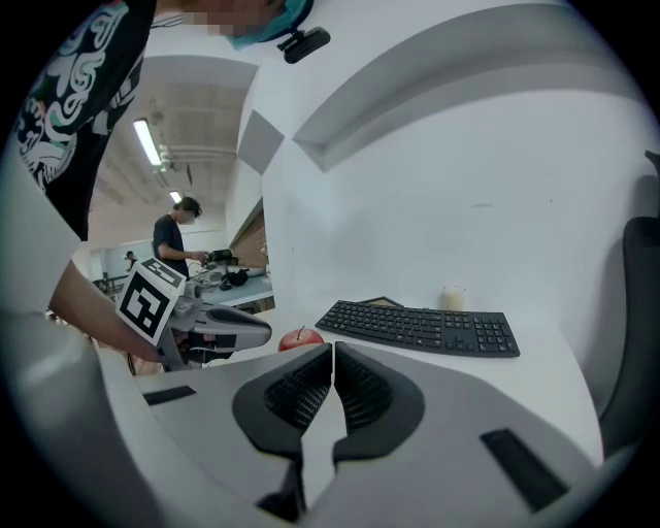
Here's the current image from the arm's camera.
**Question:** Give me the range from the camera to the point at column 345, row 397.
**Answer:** Its depth is about 8.2 centimeters.

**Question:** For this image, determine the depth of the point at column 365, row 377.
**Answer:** Maybe 6.8 centimeters.

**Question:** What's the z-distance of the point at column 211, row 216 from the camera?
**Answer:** Maybe 416.2 centimeters.

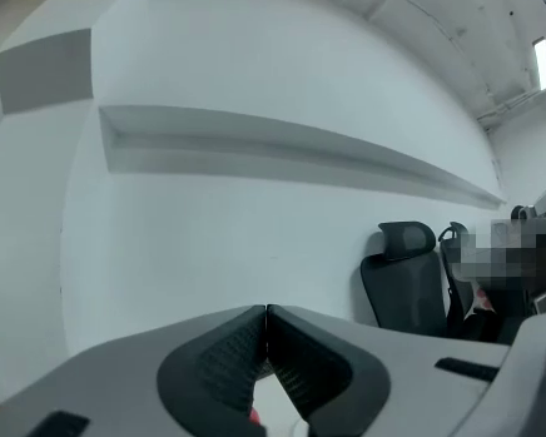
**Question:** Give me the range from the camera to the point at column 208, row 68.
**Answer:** Its depth is about 53.2 centimeters.

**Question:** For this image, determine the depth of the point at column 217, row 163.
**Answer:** Maybe 66.4 centimeters.

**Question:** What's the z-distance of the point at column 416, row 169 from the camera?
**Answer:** Maybe 103.4 centimeters.

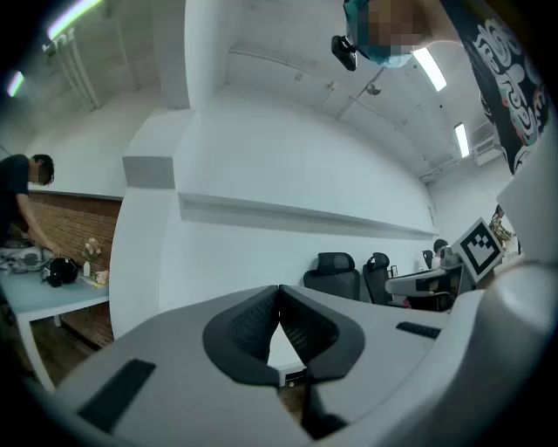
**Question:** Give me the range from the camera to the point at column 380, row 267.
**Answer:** Its depth is about 114.7 centimeters.

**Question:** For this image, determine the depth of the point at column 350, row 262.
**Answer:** Maybe 103.9 centimeters.

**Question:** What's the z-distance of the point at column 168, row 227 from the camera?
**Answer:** Maybe 68.2 centimeters.

